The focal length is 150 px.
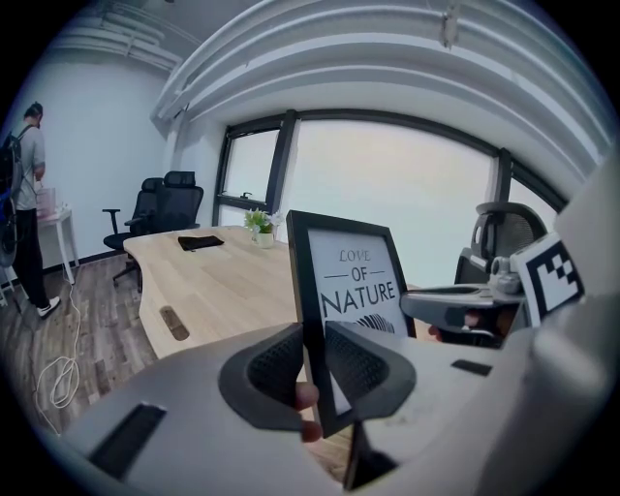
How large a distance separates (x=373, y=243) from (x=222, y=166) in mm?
1946

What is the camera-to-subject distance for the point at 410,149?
759 millimetres

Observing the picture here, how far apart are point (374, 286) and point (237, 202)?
1632 mm

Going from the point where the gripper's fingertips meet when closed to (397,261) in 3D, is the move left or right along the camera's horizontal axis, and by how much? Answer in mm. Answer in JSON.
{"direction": "right", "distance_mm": 98}

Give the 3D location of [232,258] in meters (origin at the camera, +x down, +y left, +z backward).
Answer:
(0.037, 0.321, -0.544)

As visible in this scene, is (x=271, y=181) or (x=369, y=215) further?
(x=271, y=181)

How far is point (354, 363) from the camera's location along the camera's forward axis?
0.07 m

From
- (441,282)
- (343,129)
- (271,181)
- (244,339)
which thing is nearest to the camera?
(244,339)

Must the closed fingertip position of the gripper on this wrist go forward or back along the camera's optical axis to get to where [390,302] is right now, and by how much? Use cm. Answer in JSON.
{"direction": "forward", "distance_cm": 3.8}

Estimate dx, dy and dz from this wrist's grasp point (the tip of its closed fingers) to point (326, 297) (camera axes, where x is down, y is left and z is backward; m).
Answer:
(-0.011, -0.004, -0.012)

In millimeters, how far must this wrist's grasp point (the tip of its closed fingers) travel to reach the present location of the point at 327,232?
75

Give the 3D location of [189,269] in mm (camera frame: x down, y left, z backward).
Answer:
(69, 406, -394)

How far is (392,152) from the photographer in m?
0.81

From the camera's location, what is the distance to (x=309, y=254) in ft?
0.41

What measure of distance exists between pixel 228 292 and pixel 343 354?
376 millimetres

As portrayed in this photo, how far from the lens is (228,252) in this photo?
58.6cm

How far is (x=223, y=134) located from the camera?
1.28 metres

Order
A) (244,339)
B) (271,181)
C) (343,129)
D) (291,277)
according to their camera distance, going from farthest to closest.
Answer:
(271,181) > (343,129) > (291,277) > (244,339)

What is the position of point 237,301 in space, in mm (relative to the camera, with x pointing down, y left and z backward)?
(134, 189, -333)

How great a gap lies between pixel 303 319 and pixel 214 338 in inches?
9.52

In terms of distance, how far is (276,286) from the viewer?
438 mm

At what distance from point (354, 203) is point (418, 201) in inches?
17.20

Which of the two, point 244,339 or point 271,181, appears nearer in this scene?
point 244,339

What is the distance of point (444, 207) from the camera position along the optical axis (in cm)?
74.5

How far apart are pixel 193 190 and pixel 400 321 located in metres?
1.77

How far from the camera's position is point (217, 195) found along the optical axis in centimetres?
150.6

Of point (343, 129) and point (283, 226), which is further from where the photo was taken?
point (283, 226)
